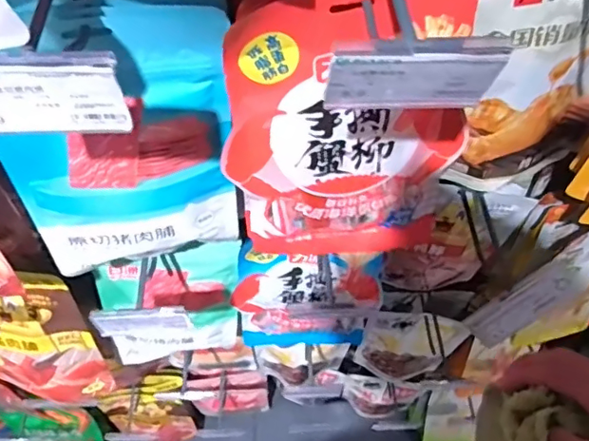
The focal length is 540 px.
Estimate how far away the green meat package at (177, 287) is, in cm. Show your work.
Edge pixels: (93, 273), (241, 244)
Actual size: about 18.7 cm
Size in pixels = sqrt((241 - 93)^2 + (273 - 244)^2) = 151 px
Depth = focal length * actual size / size in pixels = 540 * 18.7 / 151 = 66.9 cm
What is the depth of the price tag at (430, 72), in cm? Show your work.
Edge pixels: (328, 75), (501, 71)
Actual size: about 8.2 cm
Size in pixels = sqrt((501 - 328)^2 + (75 - 71)^2) = 173 px
Depth = focal length * actual size / size in pixels = 540 * 8.2 / 173 = 25.6 cm
